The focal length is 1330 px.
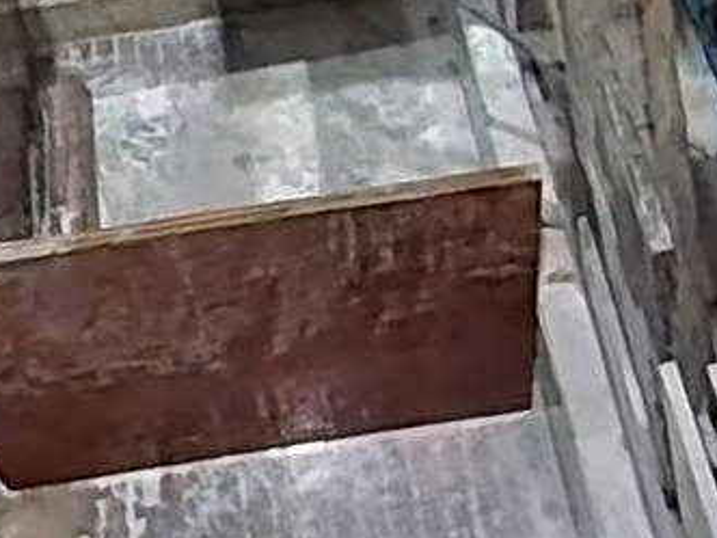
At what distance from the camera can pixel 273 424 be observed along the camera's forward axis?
137.7 centimetres

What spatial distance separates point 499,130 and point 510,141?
1.7 centimetres

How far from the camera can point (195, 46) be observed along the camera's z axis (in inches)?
69.82

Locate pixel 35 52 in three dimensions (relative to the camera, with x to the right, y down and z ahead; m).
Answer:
(-0.427, -0.286, 1.752)

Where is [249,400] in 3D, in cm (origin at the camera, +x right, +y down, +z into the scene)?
(-10.9, 13.2, 134.6)

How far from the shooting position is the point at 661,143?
1.075m

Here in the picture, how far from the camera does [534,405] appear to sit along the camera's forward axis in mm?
1419

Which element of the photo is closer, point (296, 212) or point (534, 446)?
point (296, 212)

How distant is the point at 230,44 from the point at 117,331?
722mm

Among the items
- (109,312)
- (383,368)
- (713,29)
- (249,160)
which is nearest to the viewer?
(713,29)

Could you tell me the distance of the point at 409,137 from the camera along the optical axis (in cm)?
169.2

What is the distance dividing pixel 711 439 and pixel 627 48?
0.973 ft

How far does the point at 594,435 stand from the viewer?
119.2 centimetres

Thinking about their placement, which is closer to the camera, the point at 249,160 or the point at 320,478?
the point at 320,478

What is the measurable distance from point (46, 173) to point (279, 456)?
18.03 inches

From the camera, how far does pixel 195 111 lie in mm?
1725

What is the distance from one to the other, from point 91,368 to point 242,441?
0.214 metres

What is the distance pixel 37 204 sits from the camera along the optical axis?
1569 millimetres

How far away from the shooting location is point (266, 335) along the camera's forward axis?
1239 millimetres

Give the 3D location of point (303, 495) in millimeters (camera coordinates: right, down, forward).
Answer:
(-57, 236, 1403)

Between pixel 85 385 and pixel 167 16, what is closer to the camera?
pixel 85 385

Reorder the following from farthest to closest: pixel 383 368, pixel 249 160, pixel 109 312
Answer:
pixel 249 160, pixel 383 368, pixel 109 312

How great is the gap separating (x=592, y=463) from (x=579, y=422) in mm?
39
